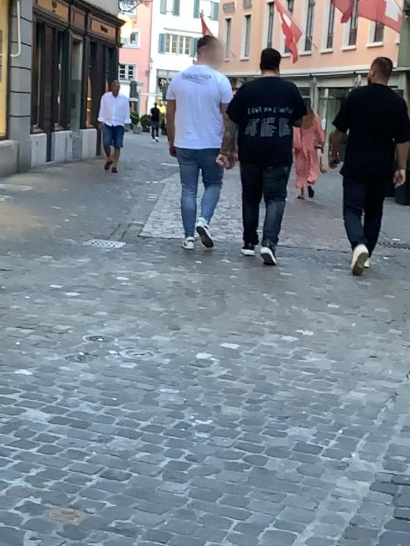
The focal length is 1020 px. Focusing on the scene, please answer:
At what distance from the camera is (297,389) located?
466 centimetres

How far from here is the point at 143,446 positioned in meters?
3.75

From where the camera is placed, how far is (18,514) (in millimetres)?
3060

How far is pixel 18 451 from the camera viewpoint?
3579mm
